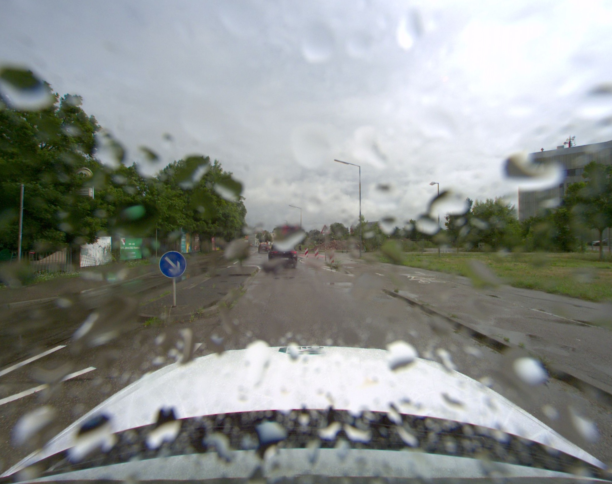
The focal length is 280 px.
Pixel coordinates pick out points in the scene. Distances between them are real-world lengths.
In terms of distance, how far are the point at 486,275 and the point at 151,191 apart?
22.6 meters

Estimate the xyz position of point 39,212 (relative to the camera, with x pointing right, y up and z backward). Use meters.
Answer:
(-11.22, 1.23, -11.20)

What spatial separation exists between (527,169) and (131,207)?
9383cm

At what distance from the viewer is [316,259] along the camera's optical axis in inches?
780

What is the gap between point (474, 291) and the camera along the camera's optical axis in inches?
305

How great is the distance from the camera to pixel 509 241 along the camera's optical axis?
40.7 m

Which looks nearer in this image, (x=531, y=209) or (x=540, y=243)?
(x=540, y=243)

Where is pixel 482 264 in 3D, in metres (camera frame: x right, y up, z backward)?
(9.98, -1.29, -15.98)

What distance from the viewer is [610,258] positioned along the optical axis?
18905 mm

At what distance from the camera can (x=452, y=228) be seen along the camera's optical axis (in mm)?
32699

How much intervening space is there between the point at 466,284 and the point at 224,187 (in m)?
33.7

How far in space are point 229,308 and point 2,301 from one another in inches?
265

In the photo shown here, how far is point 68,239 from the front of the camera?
13.2m

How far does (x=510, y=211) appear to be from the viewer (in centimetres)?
4498

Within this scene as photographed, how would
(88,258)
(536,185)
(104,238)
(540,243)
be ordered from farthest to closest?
(536,185) > (540,243) > (104,238) > (88,258)

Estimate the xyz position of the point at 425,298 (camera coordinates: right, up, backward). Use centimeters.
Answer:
(301, -140, -706)

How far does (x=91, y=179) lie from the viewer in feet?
43.8

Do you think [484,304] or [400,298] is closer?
[484,304]

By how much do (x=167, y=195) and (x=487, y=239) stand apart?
44.6m

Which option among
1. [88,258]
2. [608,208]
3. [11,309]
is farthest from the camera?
[608,208]

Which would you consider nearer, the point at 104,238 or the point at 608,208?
the point at 104,238

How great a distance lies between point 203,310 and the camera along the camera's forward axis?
5885 millimetres

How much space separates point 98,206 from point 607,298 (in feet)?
65.8
